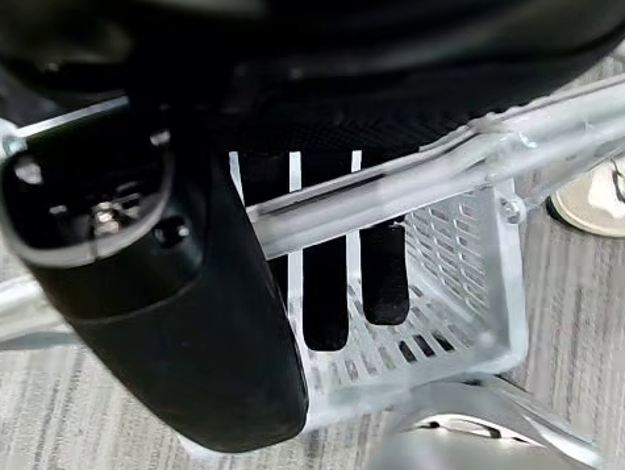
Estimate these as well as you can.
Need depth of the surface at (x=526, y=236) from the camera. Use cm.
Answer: 64.8 cm from the camera.
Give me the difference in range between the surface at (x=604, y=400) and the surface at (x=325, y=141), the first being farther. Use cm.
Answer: Close to 51.8 cm.
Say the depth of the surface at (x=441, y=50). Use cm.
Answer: The camera is 5.1 cm from the surface at (x=441, y=50).
